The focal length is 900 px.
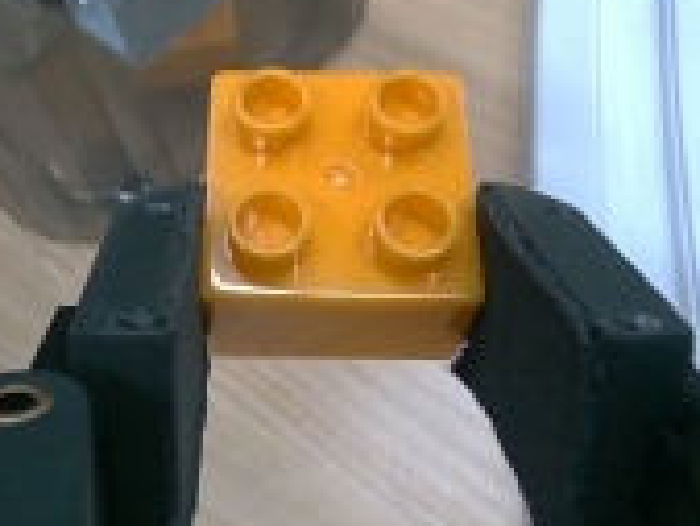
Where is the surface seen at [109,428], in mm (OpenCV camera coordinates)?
(-20, 13, 73)

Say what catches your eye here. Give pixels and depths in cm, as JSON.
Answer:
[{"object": "orange four-stud brick", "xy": [345, 213], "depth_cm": 9.9}]

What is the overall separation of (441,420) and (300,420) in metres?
0.033

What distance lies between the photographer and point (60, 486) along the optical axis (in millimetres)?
59

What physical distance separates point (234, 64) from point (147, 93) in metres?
0.032

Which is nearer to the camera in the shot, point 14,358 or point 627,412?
point 627,412

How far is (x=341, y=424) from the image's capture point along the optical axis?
216 mm

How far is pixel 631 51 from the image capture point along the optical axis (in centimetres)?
25.5

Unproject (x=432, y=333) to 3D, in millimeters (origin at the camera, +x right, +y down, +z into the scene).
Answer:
(9, 8, 100)

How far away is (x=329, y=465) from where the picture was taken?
21.2 centimetres

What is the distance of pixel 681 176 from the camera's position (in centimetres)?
23.5

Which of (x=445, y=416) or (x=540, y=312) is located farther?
(x=445, y=416)

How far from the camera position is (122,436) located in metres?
0.073

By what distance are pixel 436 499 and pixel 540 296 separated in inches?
5.32

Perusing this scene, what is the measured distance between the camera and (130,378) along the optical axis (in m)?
0.072

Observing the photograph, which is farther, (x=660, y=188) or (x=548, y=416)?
(x=660, y=188)

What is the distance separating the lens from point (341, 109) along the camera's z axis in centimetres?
11.1

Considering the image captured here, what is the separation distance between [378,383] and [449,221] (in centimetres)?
12.9
